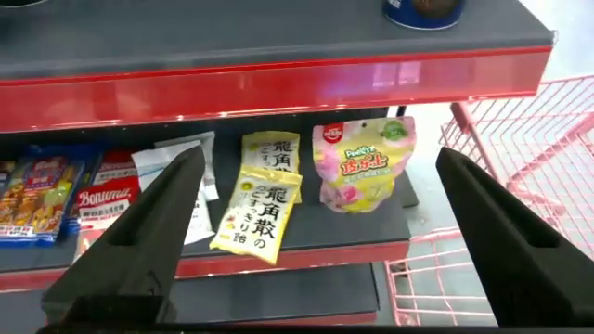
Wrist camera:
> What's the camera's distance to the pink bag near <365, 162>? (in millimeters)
I'd say 518 mm.
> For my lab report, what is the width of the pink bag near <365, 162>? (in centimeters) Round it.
It's about 16 cm across.
